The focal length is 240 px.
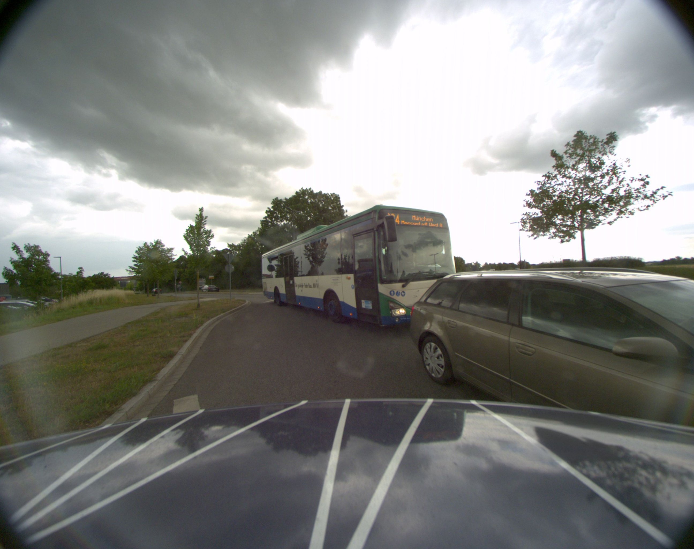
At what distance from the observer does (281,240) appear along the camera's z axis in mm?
35190

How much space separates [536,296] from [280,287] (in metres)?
10.8

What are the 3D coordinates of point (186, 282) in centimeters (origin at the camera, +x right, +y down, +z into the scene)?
(-4922, 157, 7406)

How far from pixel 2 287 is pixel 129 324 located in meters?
71.8

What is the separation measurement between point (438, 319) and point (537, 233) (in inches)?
670

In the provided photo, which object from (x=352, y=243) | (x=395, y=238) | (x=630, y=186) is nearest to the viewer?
(x=395, y=238)

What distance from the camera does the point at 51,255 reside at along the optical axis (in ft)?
71.6

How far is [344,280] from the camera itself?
6.55 metres

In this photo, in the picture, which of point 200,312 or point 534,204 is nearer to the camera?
point 200,312

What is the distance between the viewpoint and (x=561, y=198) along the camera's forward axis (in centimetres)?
1402

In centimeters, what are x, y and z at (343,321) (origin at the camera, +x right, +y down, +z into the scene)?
(-13, 122, 678)

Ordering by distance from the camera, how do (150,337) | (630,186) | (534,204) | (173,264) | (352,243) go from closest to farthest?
(352,243), (150,337), (630,186), (534,204), (173,264)

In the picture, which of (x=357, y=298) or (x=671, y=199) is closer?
(x=357, y=298)

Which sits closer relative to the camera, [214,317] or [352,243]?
[352,243]

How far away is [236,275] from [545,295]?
54336 millimetres

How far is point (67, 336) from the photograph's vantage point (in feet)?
25.4

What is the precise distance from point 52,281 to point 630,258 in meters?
41.8

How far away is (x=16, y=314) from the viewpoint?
15.4m

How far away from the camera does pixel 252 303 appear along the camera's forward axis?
17.0 meters

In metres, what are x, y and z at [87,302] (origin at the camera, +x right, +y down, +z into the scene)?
(-19.37, 1.84, 18.07)

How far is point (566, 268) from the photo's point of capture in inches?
509

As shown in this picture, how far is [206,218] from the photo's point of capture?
1289cm

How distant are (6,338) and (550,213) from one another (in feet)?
77.9
